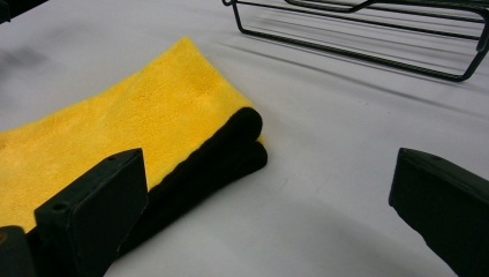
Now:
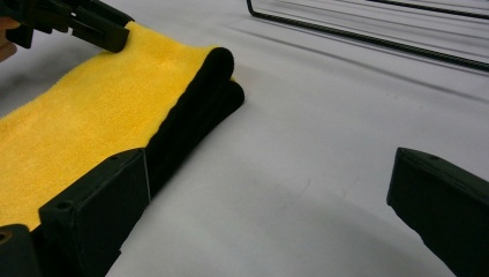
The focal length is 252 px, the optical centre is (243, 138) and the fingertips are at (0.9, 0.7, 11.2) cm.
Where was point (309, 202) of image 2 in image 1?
[286, 198]
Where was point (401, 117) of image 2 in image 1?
[372, 121]
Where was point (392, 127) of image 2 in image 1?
[364, 131]
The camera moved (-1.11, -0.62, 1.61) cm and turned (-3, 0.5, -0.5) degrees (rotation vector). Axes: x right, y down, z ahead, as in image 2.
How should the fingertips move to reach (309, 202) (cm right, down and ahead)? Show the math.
Match in image 1: (286, 198)
Lens distortion: small
With the camera's turn undone = (286, 198) rotated by (3, -0.5, 0.5) degrees = (283, 184)
Parallax in x = 283 - 309 = -26 px
Pixels from centre = 283 - 243 = 40 px
Depth = (focal length * move right - pixels from centre * move ahead) / parallax = (252 * (-1.11) - 40 * 1.61) / (-26) = (-279.72 - 64.4) / (-26) = -344.12 / (-26) = 13.2 cm
Right of the camera = (x - centre x) * depth / focal length = (309 - 243) * 13.2 / 252 = 3.5 cm
Down from the camera = (y - centre y) * depth / focal length = (202 - 138) * 13.2 / 252 = 3.4 cm
Offset = (right, down, depth) - fingertips = (3.5, 3.4, 13.2) - (0.9, 0.7, 11.2) = (2.6, 2.7, 2.0) cm
Would the fingertips close on that exact spot? no
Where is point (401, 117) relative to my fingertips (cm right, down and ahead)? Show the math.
Match in image 1: (372, 121)
Lens distortion: small
With the camera's turn undone = (372, 121) rotated by (3, -0.5, 0.5) degrees = (370, 109)
Parallax in x = 370 - 401 = -31 px
Pixels from centre = 370 - 243 = 127 px
Depth = (focal length * move right - pixels from centre * move ahead) / parallax = (252 * (-1.11) - 127 * 1.61) / (-31) = (-279.72 - 204.47) / (-31) = -484.19 / (-31) = 15.6 cm
Right of the camera = (x - centre x) * depth / focal length = (401 - 243) * 15.6 / 252 = 9.8 cm
Down from the camera = (y - centre y) * depth / focal length = (117 - 138) * 15.6 / 252 = -1.3 cm
Offset = (right, down, depth) - fingertips = (9.8, -1.3, 15.6) - (0.9, 0.7, 11.2) = (8.9, -2.0, 4.4) cm
Would the fingertips close on that exact spot? no
